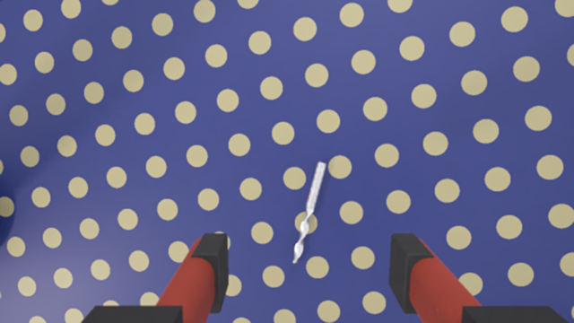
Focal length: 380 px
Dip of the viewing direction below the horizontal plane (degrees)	82
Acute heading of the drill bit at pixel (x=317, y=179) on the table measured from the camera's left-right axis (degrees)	75
